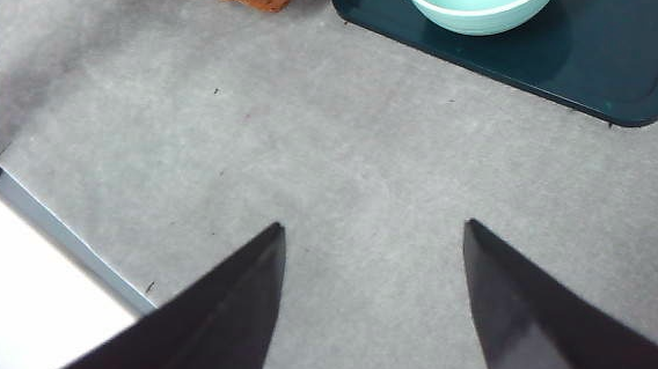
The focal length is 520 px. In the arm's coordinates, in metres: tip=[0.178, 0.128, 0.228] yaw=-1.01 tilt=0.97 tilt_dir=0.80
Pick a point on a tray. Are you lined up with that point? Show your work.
Tray: pixel (618, 34)
Spot straight below the gripper: (489, 354)
Offset right in the image ≈ 0.109 m
Offset up in the image ≈ 0.194 m
Image right, in the arm's axes = (cos(yaw), sin(yaw)) = (cos(-1.01), sin(-1.01)) = (0.532, -0.847)
Image up, in the arm's axes = (-sin(yaw), cos(yaw)) = (0.847, 0.532)
Move = offset right · image right + offset up · image up = 0.109 · (0.532, -0.847) + 0.194 · (0.847, 0.532) = (0.222, 0.011) m
New position = tip + move = (0.178, 0.128) + (0.222, 0.011) = (0.400, 0.139) m
Length of the move = √(0.222² + 0.011²) = 0.222 m
Lined up (within 0.02 m)? 0.222 ≥ 0.02, so no
